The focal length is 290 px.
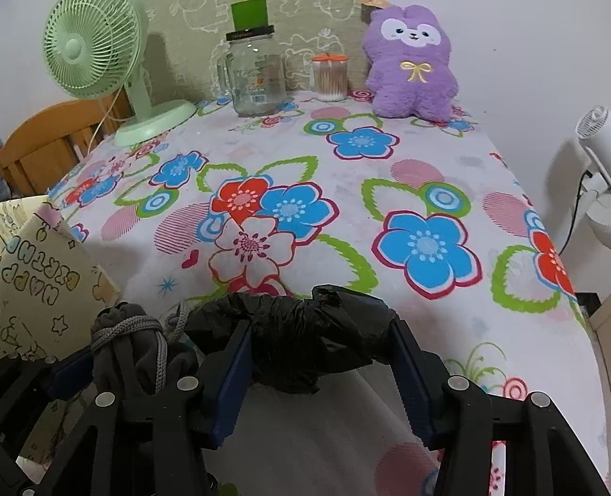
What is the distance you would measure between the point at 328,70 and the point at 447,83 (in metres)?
0.184

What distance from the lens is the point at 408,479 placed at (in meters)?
0.099

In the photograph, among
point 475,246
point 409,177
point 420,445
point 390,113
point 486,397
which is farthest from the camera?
point 390,113

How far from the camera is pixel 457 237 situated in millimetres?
203

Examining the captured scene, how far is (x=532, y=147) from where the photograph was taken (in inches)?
18.49

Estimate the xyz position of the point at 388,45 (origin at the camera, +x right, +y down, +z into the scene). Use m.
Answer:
(0.115, -0.295, 0.334)

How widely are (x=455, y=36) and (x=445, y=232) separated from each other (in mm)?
431

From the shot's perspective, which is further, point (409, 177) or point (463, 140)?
point (463, 140)

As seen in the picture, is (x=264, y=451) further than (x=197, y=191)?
No

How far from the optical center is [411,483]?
0.097 m

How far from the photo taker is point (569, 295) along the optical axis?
0.494 ft

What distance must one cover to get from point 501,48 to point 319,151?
0.436 metres

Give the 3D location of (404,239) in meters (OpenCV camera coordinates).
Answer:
(0.073, -0.007, 0.207)

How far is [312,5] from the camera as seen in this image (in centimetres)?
38.2

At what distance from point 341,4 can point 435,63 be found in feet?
0.688

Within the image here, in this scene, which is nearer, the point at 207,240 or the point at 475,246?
the point at 475,246

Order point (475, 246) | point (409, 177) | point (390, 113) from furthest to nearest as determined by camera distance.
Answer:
point (390, 113) → point (409, 177) → point (475, 246)

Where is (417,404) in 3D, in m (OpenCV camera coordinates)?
(0.032, 0.046, 0.071)

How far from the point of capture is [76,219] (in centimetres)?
28.7

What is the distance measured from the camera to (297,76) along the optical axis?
0.490 m

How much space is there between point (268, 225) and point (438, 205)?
0.145 m

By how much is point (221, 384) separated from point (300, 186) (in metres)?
0.212

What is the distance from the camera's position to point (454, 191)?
0.799ft
